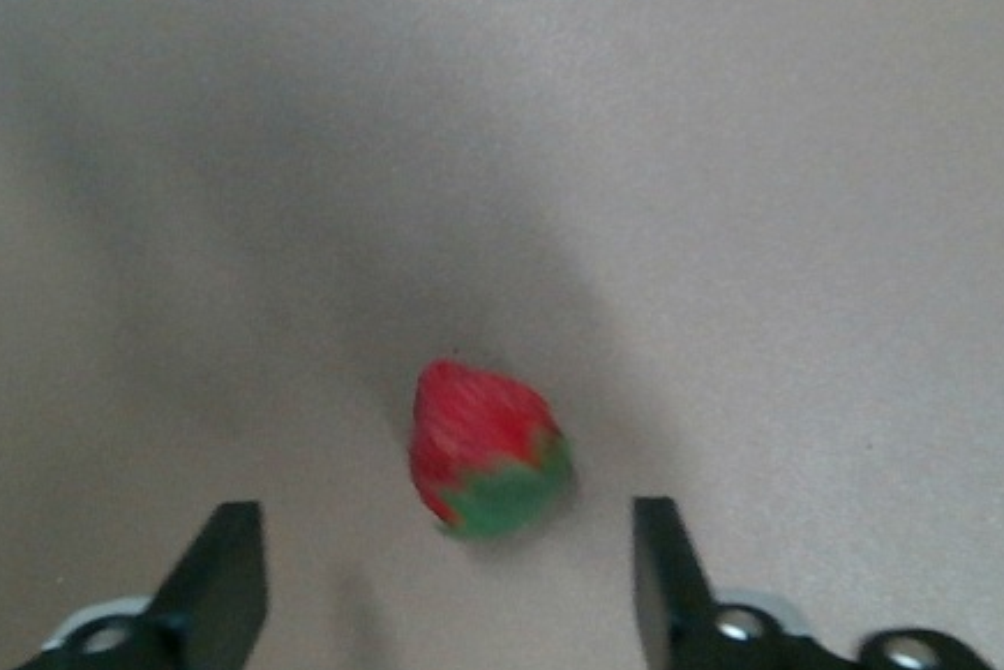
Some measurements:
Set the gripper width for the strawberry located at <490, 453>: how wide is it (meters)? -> About 0.031 meters.
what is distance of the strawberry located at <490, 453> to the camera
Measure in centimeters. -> About 16.8 centimeters.
